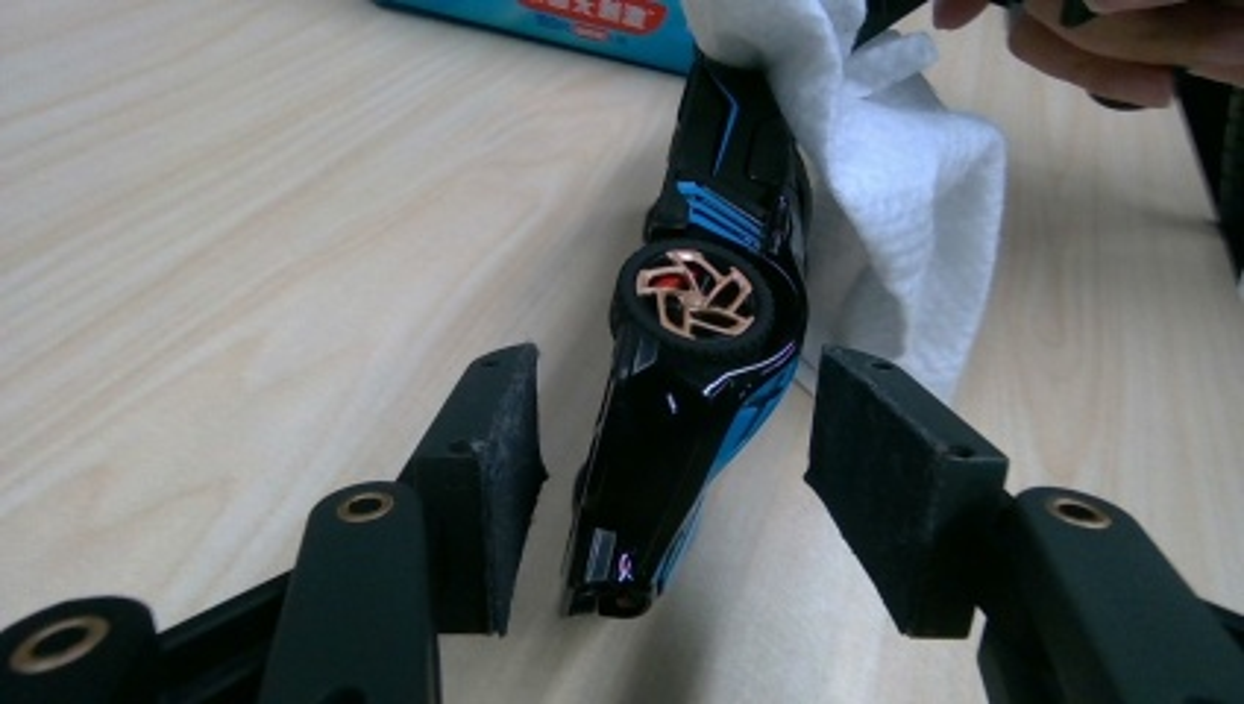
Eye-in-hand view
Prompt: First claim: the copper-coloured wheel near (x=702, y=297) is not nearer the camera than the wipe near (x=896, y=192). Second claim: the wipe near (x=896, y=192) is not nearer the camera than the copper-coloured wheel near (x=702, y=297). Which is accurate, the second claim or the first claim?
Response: The second claim.

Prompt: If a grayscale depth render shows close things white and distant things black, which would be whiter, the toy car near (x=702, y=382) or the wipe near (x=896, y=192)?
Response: The toy car.

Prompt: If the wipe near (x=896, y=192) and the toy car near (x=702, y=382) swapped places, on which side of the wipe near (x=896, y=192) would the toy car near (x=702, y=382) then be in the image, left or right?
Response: Right.

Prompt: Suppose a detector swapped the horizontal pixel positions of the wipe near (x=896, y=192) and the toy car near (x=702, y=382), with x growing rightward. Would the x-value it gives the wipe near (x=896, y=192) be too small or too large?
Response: Too small.

